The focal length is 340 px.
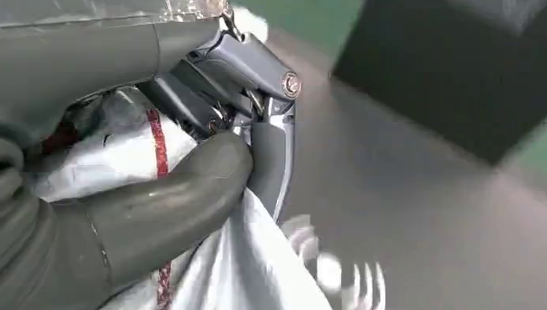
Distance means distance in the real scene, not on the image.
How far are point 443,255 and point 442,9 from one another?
155 millimetres

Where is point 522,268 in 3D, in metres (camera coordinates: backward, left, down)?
(-0.182, -0.132, 0.061)

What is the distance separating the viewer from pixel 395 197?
19.3cm

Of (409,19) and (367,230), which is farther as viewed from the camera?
(409,19)

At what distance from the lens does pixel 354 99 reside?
27.0 cm

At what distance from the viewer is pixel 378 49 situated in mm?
252

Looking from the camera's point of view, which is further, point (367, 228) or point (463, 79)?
point (463, 79)

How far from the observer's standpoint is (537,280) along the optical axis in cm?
17.9

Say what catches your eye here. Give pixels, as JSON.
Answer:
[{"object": "parcel", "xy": [241, 273]}]

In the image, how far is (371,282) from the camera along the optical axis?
143 mm

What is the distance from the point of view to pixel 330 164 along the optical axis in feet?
0.636

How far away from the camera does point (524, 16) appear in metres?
0.197

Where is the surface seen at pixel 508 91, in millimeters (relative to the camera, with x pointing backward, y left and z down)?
(-218, -151, -41)

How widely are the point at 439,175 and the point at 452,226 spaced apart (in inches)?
1.83

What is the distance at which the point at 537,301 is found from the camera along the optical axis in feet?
0.550

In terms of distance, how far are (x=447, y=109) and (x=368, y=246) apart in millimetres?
140

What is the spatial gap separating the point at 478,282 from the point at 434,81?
137 millimetres
